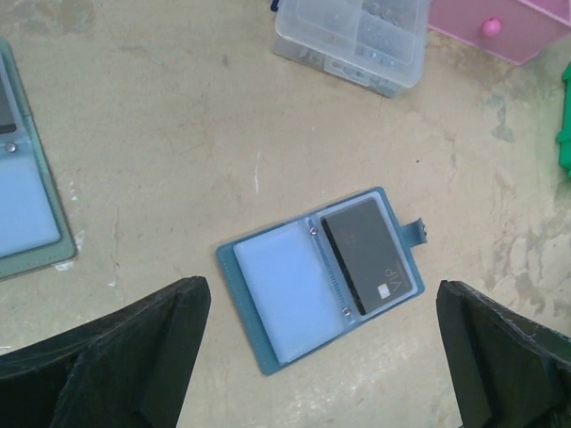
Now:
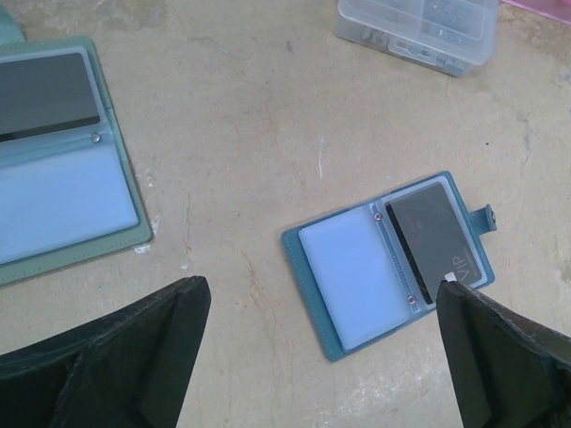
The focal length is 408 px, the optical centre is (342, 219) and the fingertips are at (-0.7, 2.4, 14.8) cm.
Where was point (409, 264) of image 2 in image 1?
[344, 277]
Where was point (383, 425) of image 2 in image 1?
out of view
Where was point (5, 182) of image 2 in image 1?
out of view
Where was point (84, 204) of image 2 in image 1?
out of view
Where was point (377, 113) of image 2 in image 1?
[313, 130]
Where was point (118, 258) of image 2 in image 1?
[35, 277]
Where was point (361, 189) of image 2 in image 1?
[297, 204]
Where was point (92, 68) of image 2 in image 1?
[8, 73]
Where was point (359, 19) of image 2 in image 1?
[295, 38]
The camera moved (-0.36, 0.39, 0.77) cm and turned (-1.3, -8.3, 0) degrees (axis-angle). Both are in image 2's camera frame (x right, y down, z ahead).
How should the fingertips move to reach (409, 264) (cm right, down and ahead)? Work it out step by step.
Same point in image 1: (344, 277)
Lens distortion: small
Corrected for the turn = (344, 277) rotated by (1.3, 8.3, 0) degrees = (403, 268)
Shift in x = 403 - 409 = -6 px, too small to triangulate
Estimated depth ≈ 32.4 cm
Right of the camera = (x - centre x) * depth / focal length = (409 - 342) * 32.4 / 408 = 5.3 cm
Down from the camera = (y - centre y) * depth / focal length = (264 - 219) * 32.4 / 408 = 3.6 cm
Offset = (right, down, depth) - fingertips = (5.3, 3.6, 32.4) - (-0.7, 2.4, 14.8) = (6.0, 1.2, 17.6) cm
Is that point where the fingertips would close? no
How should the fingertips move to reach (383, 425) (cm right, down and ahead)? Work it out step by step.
Same point in image 1: out of view, so can't triangulate
Estimated depth ≈ 31.2 cm
Right of the camera ≈ 3.1 cm
Down from the camera ≈ 15.9 cm
Offset = (right, down, depth) - fingertips = (3.1, 15.9, 31.2) - (-0.7, 2.4, 14.8) = (3.8, 13.5, 16.4) cm
Is that point where the fingertips would close? no
